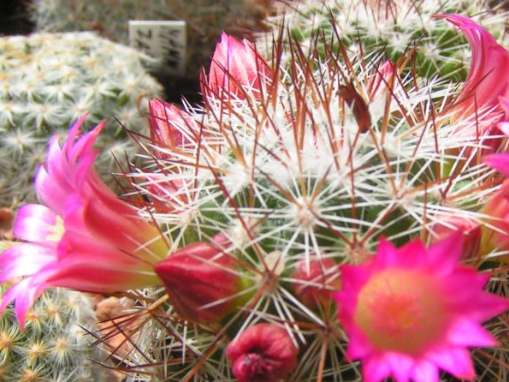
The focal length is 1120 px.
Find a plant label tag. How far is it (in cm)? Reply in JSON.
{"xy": [162, 43], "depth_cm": 27.5}
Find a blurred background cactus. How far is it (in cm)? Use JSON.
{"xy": [15, 116], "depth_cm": 24.0}
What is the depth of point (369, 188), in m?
0.16
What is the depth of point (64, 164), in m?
0.16
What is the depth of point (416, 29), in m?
0.23
